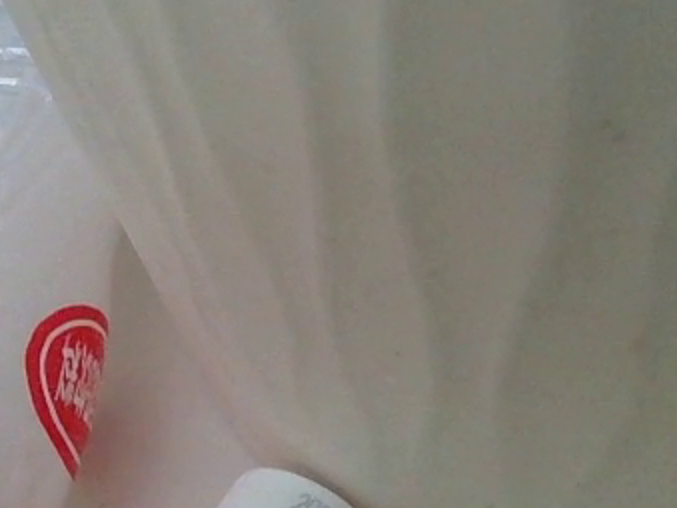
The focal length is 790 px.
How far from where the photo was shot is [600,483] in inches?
3.71

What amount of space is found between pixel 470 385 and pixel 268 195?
30mm

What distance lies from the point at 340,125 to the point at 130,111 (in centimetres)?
3.1

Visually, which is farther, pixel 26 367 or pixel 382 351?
pixel 26 367

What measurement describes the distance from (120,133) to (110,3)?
0.022 m

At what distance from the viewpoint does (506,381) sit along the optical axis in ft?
0.271

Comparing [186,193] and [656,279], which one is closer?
[656,279]

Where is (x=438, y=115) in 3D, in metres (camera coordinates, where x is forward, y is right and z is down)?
(0.059, 0.007, -0.010)

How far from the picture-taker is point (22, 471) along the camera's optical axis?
0.457ft

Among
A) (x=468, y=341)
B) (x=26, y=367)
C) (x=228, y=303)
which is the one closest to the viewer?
(x=468, y=341)

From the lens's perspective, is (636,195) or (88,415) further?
(88,415)

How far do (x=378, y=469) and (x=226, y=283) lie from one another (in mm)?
41

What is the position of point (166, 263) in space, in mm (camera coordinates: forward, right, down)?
(111, -25, 1)

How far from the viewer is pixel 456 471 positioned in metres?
0.106

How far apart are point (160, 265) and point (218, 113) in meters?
0.046

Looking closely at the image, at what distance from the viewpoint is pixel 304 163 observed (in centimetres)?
7.1

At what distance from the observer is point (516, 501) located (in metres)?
0.105

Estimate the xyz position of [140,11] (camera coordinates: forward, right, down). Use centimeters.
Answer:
(6.9, -1.7, -2.1)

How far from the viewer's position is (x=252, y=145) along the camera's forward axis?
73 millimetres

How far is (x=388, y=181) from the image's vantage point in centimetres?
6.7

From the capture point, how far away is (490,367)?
82 mm

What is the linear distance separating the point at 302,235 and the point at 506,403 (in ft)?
0.096

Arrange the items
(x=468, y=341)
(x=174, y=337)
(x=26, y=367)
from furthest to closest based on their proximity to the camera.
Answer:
(x=174, y=337) → (x=26, y=367) → (x=468, y=341)
